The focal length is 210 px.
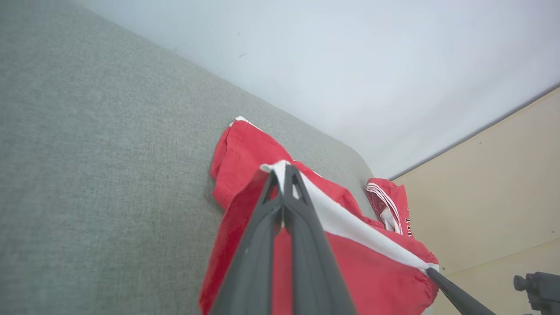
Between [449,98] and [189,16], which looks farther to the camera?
[449,98]

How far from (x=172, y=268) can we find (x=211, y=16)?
458mm

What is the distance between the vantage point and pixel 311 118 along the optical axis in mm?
718

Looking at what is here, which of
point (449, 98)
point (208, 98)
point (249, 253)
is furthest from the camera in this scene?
point (449, 98)

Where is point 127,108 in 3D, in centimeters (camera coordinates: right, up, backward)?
(-14.1, 5.5, -19.3)

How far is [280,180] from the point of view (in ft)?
0.312

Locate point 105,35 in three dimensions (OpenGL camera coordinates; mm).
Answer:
(-202, 152, -234)

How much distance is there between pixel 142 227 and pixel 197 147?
9.9cm

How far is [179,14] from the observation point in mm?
393

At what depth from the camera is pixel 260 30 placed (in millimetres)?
459

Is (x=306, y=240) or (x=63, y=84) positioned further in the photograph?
(x=63, y=84)

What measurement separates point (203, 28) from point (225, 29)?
44mm

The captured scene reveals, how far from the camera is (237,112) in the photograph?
32.6 centimetres

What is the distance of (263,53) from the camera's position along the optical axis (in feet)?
1.648

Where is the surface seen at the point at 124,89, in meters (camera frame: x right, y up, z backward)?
(-0.152, 0.076, -0.203)

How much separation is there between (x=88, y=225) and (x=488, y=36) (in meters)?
0.985

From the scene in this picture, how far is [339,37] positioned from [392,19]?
141 millimetres

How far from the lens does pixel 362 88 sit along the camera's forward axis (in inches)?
26.68

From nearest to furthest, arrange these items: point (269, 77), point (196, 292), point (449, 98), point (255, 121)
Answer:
point (196, 292), point (255, 121), point (269, 77), point (449, 98)

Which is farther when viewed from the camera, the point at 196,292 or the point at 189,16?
the point at 189,16

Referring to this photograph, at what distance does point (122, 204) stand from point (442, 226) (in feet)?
4.569

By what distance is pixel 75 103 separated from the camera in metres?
0.161

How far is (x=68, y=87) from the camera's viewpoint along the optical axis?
0.164 metres
